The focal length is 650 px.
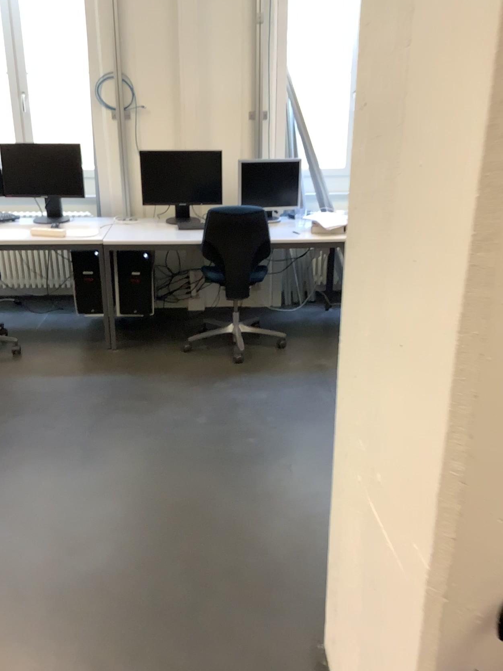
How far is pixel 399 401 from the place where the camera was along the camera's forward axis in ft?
3.60

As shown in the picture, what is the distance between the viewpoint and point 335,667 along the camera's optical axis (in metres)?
1.50

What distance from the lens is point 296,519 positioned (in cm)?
254

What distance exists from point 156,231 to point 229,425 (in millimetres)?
1599

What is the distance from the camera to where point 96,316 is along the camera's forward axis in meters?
4.51

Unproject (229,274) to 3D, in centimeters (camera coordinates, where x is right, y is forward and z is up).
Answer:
(-13, 401, 38)

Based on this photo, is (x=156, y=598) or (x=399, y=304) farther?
(x=156, y=598)

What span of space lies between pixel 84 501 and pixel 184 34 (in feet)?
10.8

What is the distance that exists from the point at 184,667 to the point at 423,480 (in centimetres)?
120

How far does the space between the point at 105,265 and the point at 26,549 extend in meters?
2.35

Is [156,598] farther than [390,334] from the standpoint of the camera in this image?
Yes

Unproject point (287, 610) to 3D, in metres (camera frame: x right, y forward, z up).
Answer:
(0.11, 2.08, -0.88)

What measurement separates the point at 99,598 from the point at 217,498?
2.23ft

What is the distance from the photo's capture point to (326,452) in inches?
119

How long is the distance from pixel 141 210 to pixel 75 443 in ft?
7.14

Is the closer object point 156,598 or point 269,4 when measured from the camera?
point 156,598

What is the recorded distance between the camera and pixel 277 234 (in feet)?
13.9

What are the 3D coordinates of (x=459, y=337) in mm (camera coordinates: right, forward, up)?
(276, 865, -3)

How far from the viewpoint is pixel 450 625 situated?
1.04 meters

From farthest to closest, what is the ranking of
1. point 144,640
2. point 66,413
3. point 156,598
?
point 66,413
point 156,598
point 144,640

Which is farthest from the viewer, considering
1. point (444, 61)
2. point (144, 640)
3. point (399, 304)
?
point (144, 640)

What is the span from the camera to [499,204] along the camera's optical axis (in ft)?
2.69

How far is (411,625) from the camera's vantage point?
1.07m
